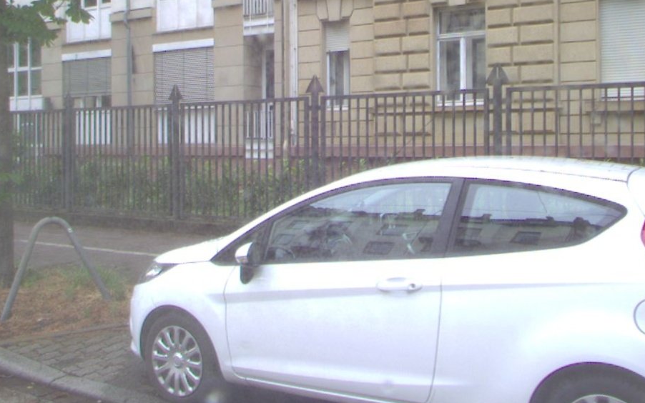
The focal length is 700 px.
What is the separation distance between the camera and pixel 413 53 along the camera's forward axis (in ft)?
48.6

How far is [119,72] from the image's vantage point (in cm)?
1967

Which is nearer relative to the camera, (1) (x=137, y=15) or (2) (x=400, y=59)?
(2) (x=400, y=59)

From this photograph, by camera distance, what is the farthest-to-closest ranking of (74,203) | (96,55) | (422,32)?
(96,55) → (422,32) → (74,203)

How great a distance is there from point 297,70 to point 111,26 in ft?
22.3

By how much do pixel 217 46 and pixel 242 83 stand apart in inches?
49.1

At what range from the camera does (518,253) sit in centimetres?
416

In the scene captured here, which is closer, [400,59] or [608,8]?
[608,8]

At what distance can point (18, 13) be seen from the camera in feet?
20.9

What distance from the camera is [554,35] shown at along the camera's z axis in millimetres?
13301

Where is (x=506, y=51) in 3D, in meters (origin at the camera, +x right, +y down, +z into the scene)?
(3.66, -2.86, 13.76)

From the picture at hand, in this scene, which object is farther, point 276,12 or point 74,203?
point 276,12

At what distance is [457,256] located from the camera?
4.99 metres

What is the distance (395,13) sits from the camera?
14.9 m

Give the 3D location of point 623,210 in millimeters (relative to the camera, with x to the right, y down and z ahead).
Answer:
(1352, 35, 3166)

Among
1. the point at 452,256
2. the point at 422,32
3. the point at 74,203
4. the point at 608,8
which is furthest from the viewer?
the point at 422,32

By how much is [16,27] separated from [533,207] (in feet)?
15.5

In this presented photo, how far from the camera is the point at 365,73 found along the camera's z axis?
51.4 ft

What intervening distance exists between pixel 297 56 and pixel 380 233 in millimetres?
12195

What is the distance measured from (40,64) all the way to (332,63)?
12868 millimetres

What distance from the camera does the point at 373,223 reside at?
5221 mm

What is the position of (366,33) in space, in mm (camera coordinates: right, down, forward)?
(985, -3630, 15579)

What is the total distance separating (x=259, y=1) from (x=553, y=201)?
14758 millimetres
